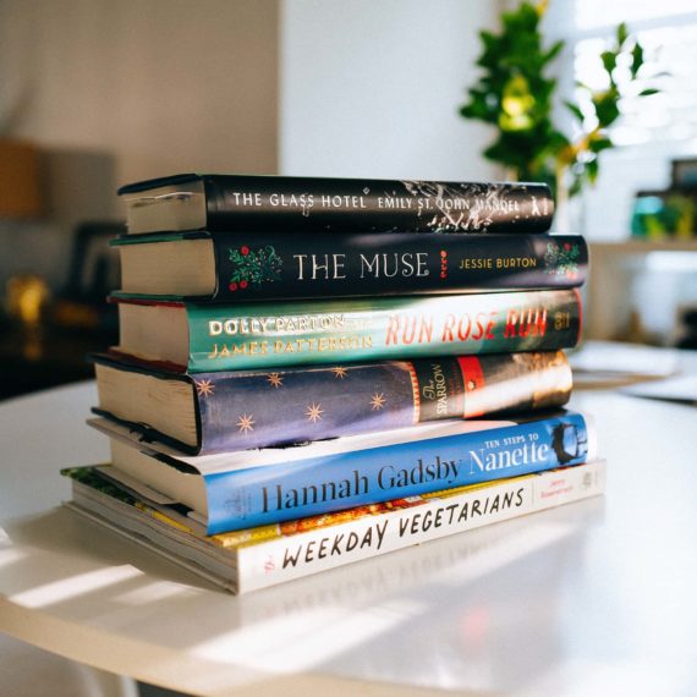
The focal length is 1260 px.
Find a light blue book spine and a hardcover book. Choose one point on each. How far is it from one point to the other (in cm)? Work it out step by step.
Light blue book spine: pixel (391, 471), depth ≈ 72.7 cm
Hardcover book: pixel (324, 530), depth ≈ 68.4 cm
Offset in the image plane ≈ 4.7 cm
Depth offset = 72.7 - 68.4 = 4.3 cm
Total distance = sqrt(offset in the image plane^2 + depth offset^2) = sqrt(4.7^2 + 4.3^2) = 6.4 cm
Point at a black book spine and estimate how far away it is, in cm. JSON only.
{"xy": [391, 265], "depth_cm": 74.6}
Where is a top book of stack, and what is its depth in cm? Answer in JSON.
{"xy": [331, 203], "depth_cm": 72.7}
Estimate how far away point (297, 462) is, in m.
0.694
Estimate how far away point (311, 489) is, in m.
0.696
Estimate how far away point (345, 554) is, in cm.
69.4
